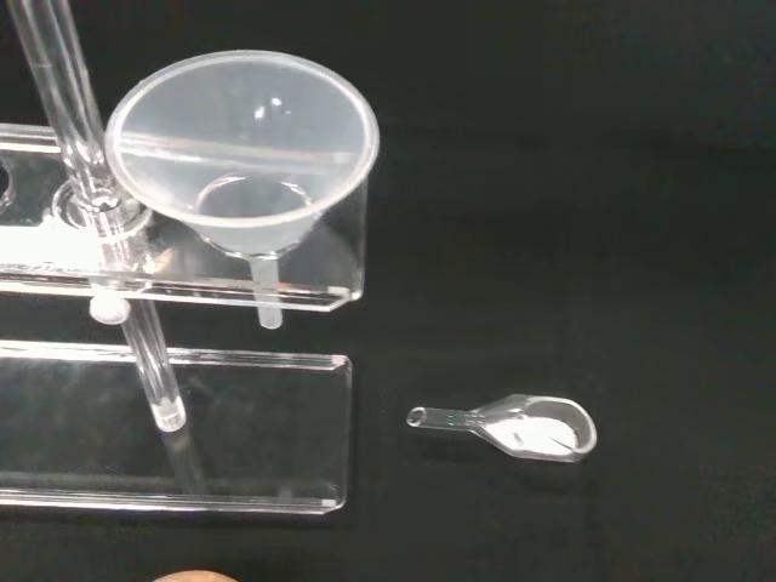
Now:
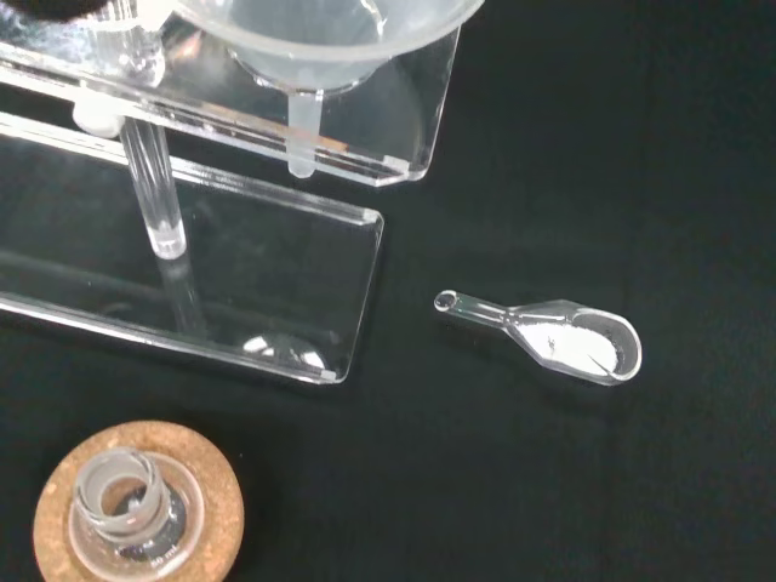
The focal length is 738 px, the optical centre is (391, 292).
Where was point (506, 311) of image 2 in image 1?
[469, 414]
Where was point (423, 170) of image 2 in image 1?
[360, 291]
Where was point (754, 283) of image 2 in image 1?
[676, 350]
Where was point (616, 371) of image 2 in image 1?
[578, 447]
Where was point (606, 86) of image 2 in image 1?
[512, 220]
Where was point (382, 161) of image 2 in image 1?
[327, 291]
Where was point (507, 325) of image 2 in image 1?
[474, 427]
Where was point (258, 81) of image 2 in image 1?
[226, 255]
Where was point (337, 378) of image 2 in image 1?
[337, 504]
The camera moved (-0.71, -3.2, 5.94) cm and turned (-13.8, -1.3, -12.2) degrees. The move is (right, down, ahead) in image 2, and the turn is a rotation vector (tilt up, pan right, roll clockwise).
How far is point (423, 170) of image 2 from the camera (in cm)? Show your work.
Same point in image 1: (360, 291)
Lens distortion: small
With the camera's turn undone = (360, 291) rotated by (13.8, 1.3, 12.2) degrees = (396, 106)
Parallax in y = 106 - 170 = -64 px
Pixels from centre = 106 - 292 = -186 px
Depth = (focal length × move down - pixels from centre × move ahead) / parallax = (738 × (-3.2) - (-186) × 5.94) / (-64) = (-2361.6 - (-1104.84)) / (-64) = -1256.76 / (-64) = 19.6 cm
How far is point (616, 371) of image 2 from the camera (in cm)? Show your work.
Same point in image 1: (578, 447)
Lens distortion: small
With the camera's turn undone = (578, 447) rotated by (13.8, 1.3, 12.2) degrees = (573, 305)
Parallax in y = 305 - 371 = -66 px
Pixels from centre = 305 - 292 = 13 px
Depth = (focal length × move down - pixels from centre × move ahead) / parallax = (738 × (-3.2) - 13 × 5.94) / (-66) = (-2361.6 - 77.22) / (-66) = -2438.82 / (-66) = 37.0 cm
